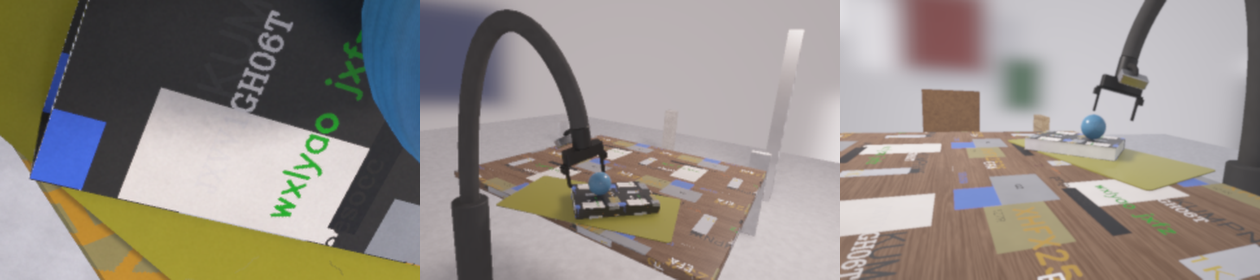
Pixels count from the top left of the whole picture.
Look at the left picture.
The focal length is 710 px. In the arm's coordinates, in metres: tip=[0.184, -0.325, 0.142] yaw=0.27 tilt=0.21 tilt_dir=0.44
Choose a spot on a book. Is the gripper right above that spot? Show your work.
Book: at (271, 43)
Going straight down, the gripper lands at: (234, 63)
Error right in the image ≈ 0.008 m
Error up in the image ≈ 0.004 m
Image right, in the arm's axes = (cos(yaw), sin(yaw)) = (cos(0.27), sin(0.27)) = (0.964, 0.267)
Image up, in the arm's axes = (-sin(yaw), cos(yaw)) = (-0.267, 0.964)
Move = error right * image right + error up * image up = 0.008 * (0.964, 0.267) + 0.004 * (-0.267, 0.964) = (0.007, 0.006) m
Target = tip + move = (0.184, -0.325) + (0.007, 0.006) = (0.191, -0.319) m
Distance to move = sqrt(0.007^2 + 0.006^2) = 0.009 m
Lined up (within 0.02 m)? 0.009 < 0.02, so yes
